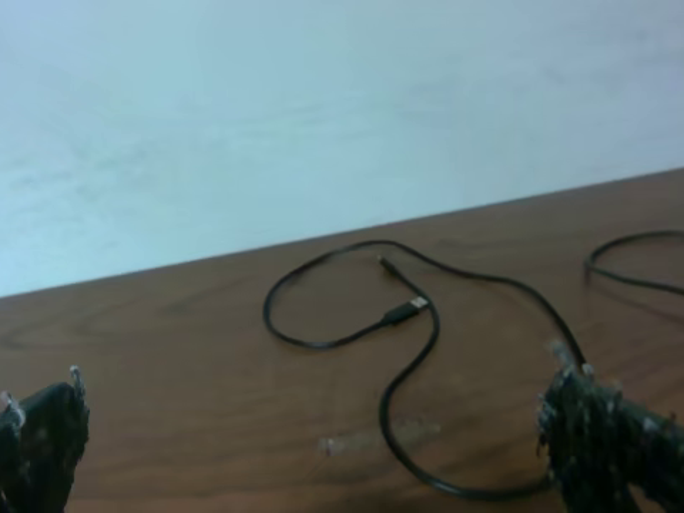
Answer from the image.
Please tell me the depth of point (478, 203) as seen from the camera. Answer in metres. Roughly 0.577 metres from the viewpoint.
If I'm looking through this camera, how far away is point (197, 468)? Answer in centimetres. Its depth is about 30.7 centimetres.
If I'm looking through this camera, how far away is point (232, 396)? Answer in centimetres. Depth: 36.0 centimetres.
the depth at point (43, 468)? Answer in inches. Close to 3.1 inches.
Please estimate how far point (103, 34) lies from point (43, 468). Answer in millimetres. They're about 482 millimetres apart.
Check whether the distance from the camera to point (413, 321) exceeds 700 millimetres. No
